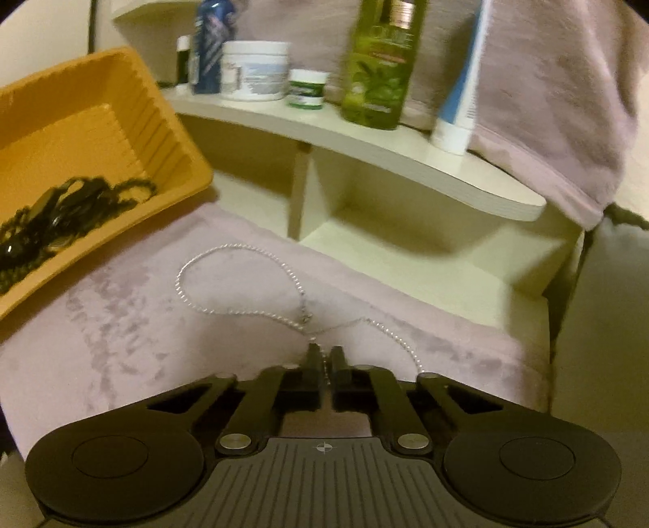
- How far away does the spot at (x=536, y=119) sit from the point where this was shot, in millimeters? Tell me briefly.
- It's about 160 millimetres away.
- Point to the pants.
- I don't see the pants anywhere in the frame.
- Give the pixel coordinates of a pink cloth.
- (x=142, y=317)
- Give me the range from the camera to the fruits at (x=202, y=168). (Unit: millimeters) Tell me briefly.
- This photo doesn't show any fruits.
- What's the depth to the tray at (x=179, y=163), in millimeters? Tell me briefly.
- 243 millimetres or so.
